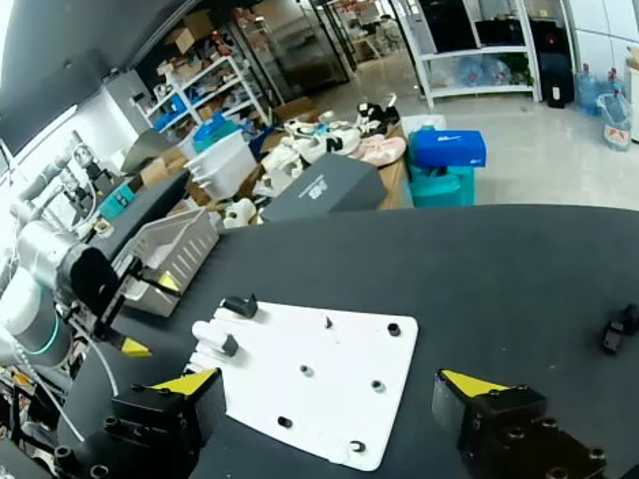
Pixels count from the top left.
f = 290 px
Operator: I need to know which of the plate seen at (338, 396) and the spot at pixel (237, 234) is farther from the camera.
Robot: The spot at pixel (237, 234)
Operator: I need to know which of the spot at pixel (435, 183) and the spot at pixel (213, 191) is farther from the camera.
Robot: The spot at pixel (213, 191)
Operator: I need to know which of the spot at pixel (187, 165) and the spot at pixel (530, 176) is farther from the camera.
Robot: The spot at pixel (187, 165)
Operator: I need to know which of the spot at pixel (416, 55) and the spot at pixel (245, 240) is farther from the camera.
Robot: The spot at pixel (416, 55)
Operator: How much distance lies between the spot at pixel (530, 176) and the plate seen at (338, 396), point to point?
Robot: ~181 centimetres
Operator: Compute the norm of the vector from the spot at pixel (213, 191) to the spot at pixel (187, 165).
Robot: ~26 centimetres
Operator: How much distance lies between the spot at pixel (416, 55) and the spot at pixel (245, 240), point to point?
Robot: ~284 centimetres
